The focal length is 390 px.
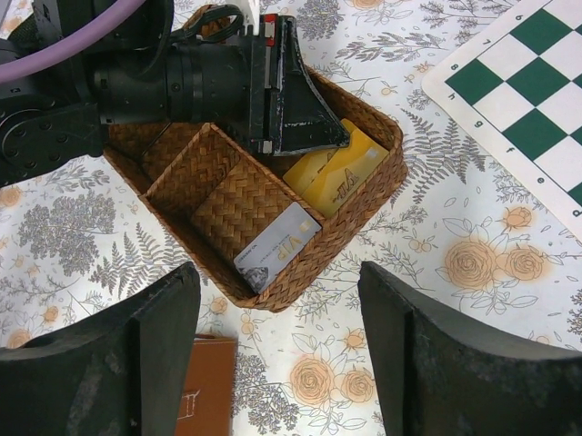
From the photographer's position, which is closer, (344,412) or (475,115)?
(344,412)

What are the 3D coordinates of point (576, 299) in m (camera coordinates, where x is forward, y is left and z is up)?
(0.309, -0.223, -0.064)

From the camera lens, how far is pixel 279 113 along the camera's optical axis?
11.51 inches

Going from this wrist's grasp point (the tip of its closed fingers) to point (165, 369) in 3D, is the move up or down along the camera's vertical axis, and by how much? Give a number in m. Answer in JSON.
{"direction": "down", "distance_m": 0.020}

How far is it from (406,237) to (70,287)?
1.253ft

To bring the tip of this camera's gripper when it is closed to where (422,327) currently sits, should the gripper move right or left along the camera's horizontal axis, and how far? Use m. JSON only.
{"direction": "right", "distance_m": 0.033}

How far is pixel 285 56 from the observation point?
280mm

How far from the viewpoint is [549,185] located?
33.5 cm

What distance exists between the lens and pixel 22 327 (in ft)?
1.51

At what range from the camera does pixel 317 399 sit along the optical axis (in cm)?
34.4

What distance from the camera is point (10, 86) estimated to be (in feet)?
0.67

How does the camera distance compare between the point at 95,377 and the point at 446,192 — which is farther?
the point at 446,192

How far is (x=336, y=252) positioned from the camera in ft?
1.18

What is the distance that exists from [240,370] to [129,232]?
205mm

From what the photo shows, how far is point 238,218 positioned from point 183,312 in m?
0.29

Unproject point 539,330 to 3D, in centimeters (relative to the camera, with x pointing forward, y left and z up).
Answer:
(31.0, -19.6, -8.8)

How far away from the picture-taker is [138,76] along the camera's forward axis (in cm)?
24.5

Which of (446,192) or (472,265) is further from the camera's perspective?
(446,192)

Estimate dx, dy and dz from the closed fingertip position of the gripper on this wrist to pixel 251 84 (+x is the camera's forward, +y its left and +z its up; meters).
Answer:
(0.125, 0.023, 0.113)

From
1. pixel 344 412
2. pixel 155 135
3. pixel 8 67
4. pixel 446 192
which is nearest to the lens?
pixel 8 67

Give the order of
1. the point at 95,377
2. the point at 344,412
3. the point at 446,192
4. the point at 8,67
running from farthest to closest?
the point at 446,192 → the point at 344,412 → the point at 8,67 → the point at 95,377

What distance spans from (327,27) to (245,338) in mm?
347

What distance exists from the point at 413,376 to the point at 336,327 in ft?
0.90

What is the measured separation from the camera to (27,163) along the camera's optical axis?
0.22 meters

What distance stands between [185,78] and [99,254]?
0.919 ft

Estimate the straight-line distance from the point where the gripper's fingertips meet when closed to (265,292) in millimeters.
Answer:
168

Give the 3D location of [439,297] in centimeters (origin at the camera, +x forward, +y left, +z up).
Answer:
(33.8, -12.7, -6.8)
